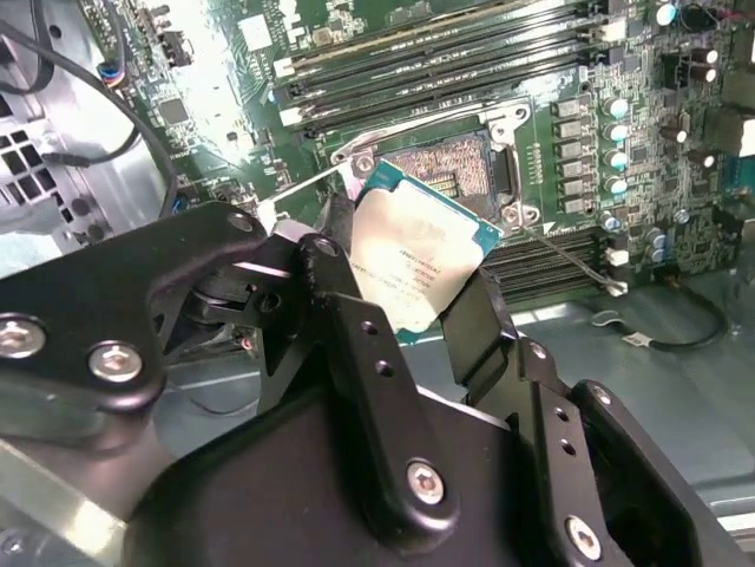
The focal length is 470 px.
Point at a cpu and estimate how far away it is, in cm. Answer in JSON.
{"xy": [413, 254], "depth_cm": 14.4}
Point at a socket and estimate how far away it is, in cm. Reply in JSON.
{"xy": [442, 164], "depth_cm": 24.4}
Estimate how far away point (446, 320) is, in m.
0.153
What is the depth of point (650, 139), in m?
0.239
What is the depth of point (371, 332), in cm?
8.9
